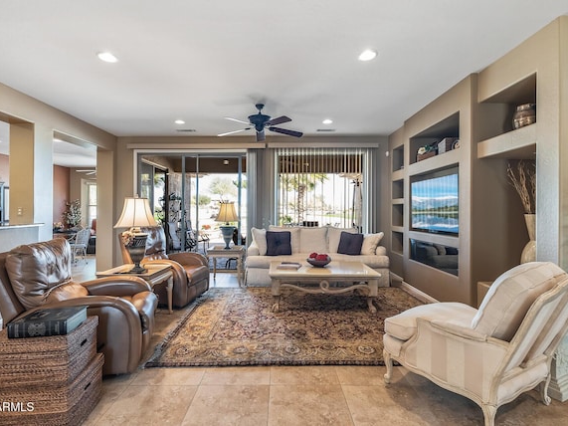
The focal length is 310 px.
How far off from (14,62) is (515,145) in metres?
4.84

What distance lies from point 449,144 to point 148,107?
4126 millimetres

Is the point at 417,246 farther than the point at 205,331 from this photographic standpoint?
Yes

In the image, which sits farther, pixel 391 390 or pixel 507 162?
pixel 507 162

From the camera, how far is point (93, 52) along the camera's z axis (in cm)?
282

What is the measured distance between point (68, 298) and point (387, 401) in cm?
241

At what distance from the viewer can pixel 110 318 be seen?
2204mm

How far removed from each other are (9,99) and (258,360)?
410cm

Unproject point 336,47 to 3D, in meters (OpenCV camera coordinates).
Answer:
(0.47, -1.48, 2.76)

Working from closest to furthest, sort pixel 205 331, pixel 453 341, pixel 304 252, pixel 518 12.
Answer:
pixel 453 341
pixel 518 12
pixel 205 331
pixel 304 252

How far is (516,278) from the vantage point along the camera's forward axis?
1727 mm

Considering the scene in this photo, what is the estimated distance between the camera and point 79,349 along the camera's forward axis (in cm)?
184

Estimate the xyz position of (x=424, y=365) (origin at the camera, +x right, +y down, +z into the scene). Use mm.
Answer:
(917, 1000, 2029)

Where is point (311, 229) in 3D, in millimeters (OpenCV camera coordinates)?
(523, 310, 5825)

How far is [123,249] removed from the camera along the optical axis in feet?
12.0

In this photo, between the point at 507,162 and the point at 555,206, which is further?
the point at 507,162

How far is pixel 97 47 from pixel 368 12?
7.63 feet

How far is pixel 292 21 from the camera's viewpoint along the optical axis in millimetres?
2370

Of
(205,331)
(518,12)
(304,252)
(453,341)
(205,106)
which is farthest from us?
(304,252)

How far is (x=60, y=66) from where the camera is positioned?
10.1ft

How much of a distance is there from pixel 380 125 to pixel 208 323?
14.0ft

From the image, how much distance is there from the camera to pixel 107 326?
221 centimetres

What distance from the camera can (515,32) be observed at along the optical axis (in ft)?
8.37
